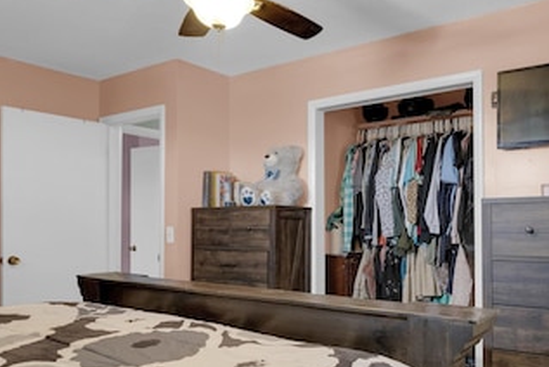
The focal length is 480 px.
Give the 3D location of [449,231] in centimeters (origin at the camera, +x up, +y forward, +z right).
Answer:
(-33, 317, 122)

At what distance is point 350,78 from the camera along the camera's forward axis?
331 centimetres

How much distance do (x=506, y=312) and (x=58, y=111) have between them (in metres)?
3.61

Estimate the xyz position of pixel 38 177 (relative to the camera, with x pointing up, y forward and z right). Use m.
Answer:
(0.01, 3.88, -1.66)

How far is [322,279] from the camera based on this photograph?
3430 millimetres

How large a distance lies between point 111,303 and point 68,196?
1852 mm

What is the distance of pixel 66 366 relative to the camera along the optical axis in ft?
4.13

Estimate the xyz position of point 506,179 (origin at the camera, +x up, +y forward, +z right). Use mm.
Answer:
(26, 2534, 1303)

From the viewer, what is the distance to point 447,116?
138 inches

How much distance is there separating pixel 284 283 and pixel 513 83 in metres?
1.86

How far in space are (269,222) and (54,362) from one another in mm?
1976

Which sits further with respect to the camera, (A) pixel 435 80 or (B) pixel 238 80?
(B) pixel 238 80

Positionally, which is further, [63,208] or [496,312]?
[63,208]

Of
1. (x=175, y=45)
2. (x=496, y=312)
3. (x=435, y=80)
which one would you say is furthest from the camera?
(x=175, y=45)

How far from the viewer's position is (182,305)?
1.97 metres

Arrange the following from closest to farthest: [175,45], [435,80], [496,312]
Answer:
1. [496,312]
2. [435,80]
3. [175,45]

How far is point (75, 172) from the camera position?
13.3ft

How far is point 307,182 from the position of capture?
3476 millimetres

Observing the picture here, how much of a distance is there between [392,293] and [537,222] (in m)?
1.61

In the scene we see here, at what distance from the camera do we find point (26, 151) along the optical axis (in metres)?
3.84

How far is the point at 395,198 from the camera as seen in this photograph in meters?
3.52

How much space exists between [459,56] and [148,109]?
231 centimetres

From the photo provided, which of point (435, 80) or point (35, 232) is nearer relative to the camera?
point (435, 80)
